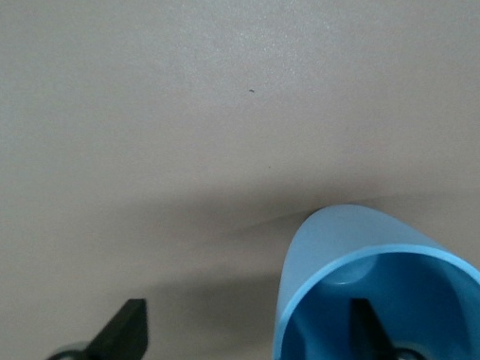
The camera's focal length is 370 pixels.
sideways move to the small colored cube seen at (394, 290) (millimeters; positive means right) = No small colored cube visible
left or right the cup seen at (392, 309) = right
